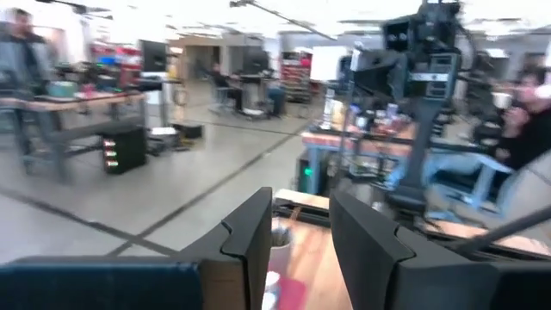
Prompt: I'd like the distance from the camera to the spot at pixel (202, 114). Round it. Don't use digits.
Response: Six hundred fifteen centimetres.

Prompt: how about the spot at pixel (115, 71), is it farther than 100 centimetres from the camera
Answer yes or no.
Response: Yes.

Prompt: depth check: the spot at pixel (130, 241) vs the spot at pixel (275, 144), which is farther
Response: The spot at pixel (275, 144).

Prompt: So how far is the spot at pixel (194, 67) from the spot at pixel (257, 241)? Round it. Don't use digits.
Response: Six hundred thirty-six centimetres.

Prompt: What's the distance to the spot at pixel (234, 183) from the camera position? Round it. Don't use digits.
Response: Three hundred twenty centimetres.

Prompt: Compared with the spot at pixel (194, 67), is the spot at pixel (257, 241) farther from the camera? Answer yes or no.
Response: No.

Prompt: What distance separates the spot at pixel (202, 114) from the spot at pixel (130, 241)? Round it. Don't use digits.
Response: Four hundred thirty-eight centimetres.

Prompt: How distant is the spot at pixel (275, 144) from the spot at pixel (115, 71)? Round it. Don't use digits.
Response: Two hundred fifty-two centimetres.

